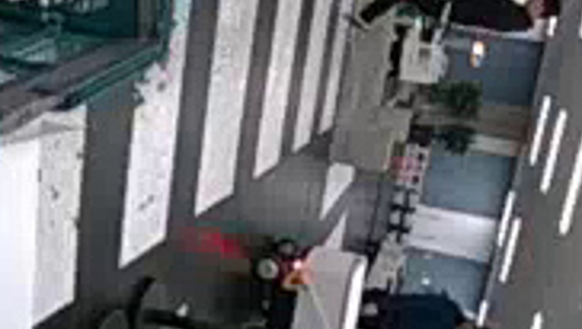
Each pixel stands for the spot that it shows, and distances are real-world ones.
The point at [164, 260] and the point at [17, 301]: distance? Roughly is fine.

2.5 m.

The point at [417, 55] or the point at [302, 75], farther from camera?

The point at [417, 55].

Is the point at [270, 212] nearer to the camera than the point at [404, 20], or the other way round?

The point at [270, 212].

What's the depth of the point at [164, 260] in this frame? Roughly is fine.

3.1 m.

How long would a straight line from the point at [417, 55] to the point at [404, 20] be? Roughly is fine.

0.5 m.

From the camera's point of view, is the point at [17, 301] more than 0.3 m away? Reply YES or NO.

YES.

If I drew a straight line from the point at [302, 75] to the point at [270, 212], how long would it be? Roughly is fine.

1.0 m.

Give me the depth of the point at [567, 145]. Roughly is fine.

9.4 m.

